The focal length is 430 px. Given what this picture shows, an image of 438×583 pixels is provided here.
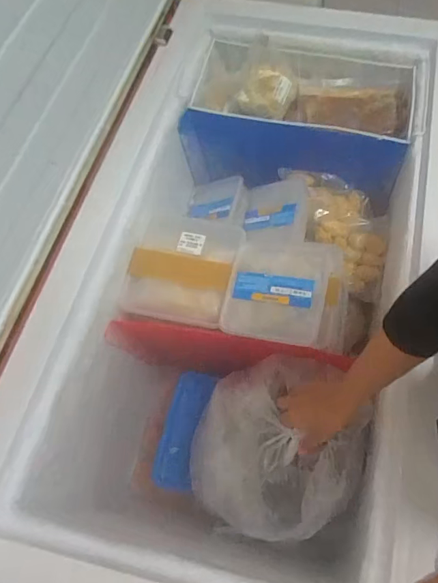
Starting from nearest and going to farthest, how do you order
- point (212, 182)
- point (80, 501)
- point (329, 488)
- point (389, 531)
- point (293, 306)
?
point (389, 531)
point (329, 488)
point (293, 306)
point (80, 501)
point (212, 182)

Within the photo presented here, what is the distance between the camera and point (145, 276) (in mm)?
815

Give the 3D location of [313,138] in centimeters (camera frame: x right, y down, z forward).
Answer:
(20.6, -32.6, 86.0)

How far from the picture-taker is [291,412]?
2.000 feet

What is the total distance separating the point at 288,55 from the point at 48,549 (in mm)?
968

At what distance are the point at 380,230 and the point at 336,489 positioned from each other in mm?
537

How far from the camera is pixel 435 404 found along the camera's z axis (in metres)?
0.62

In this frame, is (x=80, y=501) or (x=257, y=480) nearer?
(x=257, y=480)

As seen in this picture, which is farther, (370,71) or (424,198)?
(370,71)

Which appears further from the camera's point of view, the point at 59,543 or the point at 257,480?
the point at 257,480

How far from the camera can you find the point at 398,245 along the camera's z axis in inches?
34.27

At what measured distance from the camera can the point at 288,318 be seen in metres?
0.70

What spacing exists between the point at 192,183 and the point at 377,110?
446 millimetres

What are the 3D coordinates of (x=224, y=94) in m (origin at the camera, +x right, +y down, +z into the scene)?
(0.022, -0.438, 0.921)

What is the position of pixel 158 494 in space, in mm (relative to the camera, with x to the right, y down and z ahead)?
(-113, 418, 939)

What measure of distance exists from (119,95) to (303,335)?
1.721 ft

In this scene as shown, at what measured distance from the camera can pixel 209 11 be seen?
0.94 m

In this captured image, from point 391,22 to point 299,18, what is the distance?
19.7cm

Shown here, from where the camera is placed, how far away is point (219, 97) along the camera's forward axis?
0.93 meters

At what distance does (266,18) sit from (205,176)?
37.1 cm

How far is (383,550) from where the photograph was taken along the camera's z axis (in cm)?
53.5

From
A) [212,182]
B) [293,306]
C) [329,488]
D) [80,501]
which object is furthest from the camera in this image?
[212,182]

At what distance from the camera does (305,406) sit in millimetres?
573
